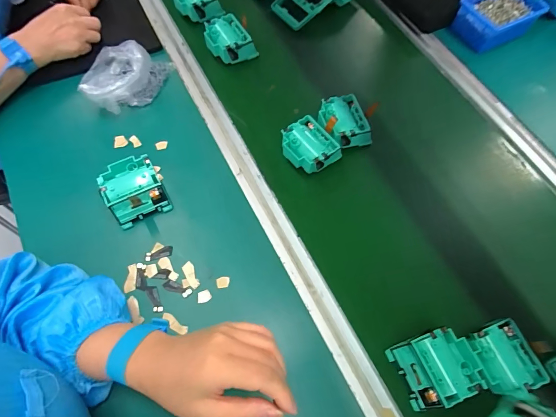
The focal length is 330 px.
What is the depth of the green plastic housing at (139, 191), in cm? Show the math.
Edges: (118, 161), (142, 219)
Real size ≈ 8.6 cm
Apparent size = √((142 - 118)² + (219 - 161)²) = 63 px
Distance = focal length · real size / apparent size = 330 · 8.6 / 63 = 45.0 cm
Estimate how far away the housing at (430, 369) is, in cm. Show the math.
Edges: (421, 335), (456, 405)
Real size ≈ 9.0 cm
Apparent size = √((456 - 421)² + (405 - 335)²) = 78 px
Distance = focal length · real size / apparent size = 330 · 9.0 / 78 = 38.1 cm
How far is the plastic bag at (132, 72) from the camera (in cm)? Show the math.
Edges: (139, 44), (99, 107)
Real size ≈ 11.8 cm
Apparent size = √((139 - 99)² + (107 - 44)²) = 75 px
Distance = focal length · real size / apparent size = 330 · 11.8 / 75 = 51.9 cm
